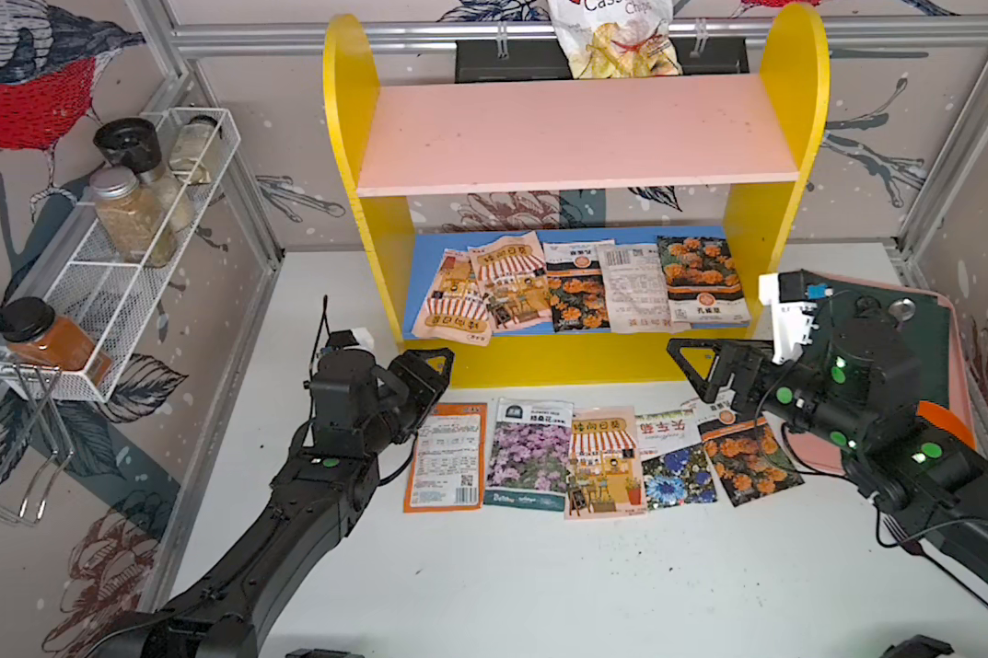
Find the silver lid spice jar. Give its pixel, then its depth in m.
(130, 218), 0.725 m
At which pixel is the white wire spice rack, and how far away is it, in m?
(114, 263), 0.786 m
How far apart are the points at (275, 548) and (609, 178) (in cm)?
48.1
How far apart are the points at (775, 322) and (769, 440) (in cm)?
38.0
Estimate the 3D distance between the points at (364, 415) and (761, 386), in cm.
39.8
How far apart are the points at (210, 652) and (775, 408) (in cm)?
49.9
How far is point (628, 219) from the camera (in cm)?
124.5
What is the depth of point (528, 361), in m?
1.066
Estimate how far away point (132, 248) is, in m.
0.753
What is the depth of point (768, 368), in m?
0.651
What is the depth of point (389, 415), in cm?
73.2
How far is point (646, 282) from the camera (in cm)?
98.4
